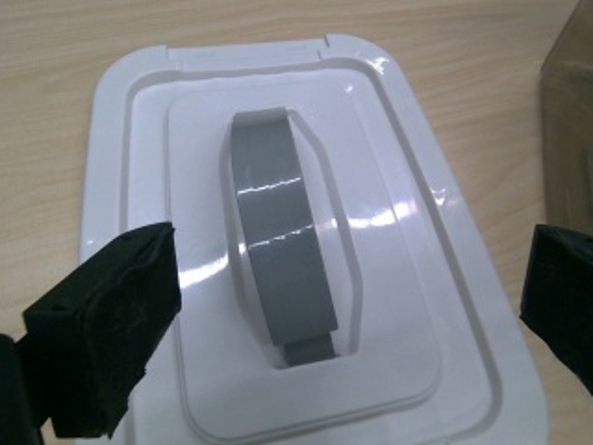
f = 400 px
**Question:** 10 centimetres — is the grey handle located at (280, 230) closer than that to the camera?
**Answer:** No

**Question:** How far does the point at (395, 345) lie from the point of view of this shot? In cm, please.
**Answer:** Approximately 15.7 centimetres

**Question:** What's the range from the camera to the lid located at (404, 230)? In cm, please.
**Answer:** Approximately 18.4 centimetres

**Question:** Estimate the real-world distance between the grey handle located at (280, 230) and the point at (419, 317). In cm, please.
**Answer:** Approximately 7.0 centimetres

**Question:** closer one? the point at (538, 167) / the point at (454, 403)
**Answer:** The point at (454, 403)

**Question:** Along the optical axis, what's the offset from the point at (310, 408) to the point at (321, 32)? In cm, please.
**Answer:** Approximately 11.4 centimetres

